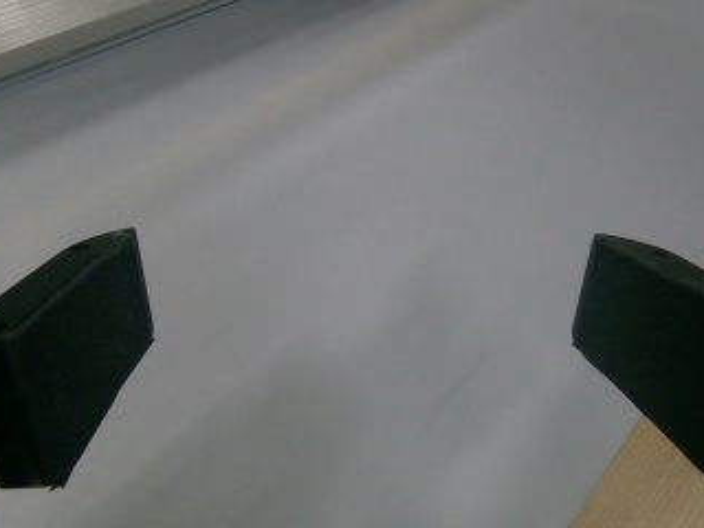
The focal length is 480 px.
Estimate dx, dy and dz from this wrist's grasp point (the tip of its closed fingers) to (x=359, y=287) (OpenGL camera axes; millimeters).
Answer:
(-2, -6, -51)

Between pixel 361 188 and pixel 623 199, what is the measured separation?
110 millimetres

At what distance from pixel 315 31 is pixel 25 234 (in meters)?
0.16

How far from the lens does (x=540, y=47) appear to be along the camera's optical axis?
0.840 feet

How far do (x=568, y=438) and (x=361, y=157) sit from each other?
0.12 metres

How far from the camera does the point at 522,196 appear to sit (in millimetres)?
196

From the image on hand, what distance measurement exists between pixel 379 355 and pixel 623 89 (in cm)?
19.8

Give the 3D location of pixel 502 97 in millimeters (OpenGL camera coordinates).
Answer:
(71, 79, -229)

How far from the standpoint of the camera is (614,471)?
0.14 meters

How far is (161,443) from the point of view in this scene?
12.7cm

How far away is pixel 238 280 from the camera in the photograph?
0.518ft

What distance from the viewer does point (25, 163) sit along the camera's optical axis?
17.3 centimetres

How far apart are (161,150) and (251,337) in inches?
3.50

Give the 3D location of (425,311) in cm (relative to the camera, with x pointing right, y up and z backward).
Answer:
(2.4, -1.6, -16.1)

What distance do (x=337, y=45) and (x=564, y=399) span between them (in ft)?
0.62

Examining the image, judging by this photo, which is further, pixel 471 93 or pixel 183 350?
pixel 471 93

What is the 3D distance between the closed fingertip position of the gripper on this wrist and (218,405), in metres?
0.06

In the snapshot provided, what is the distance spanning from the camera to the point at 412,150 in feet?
0.66

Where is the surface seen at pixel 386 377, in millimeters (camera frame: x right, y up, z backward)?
(10, -35, -146)

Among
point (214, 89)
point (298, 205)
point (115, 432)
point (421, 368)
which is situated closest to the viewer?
point (115, 432)

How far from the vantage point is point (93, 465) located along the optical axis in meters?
0.12

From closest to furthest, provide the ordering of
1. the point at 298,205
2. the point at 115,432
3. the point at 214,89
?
the point at 115,432
the point at 298,205
the point at 214,89

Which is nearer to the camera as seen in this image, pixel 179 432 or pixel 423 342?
pixel 179 432

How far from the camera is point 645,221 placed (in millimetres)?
198

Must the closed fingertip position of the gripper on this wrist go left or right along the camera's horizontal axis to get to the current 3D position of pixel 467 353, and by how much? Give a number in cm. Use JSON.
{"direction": "right", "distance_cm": 3.2}

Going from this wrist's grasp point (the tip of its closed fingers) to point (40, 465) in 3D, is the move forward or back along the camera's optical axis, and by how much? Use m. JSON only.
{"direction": "back", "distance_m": 0.050}
